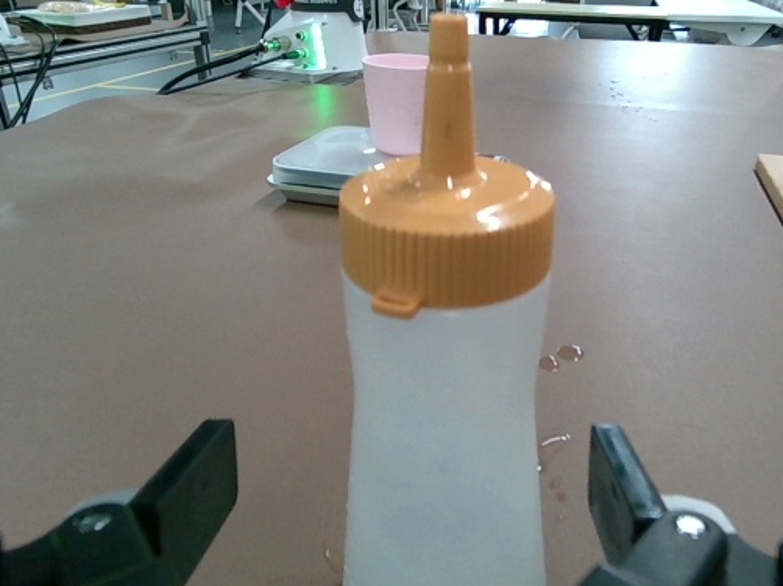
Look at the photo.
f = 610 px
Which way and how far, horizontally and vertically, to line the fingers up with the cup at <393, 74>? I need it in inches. 2 inches to the left, then 6 inches up.
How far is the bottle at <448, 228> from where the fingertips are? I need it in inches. 3 inches.
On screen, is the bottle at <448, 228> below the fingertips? No.
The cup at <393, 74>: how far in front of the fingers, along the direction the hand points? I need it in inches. 15 inches.
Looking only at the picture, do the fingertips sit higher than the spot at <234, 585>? Yes.
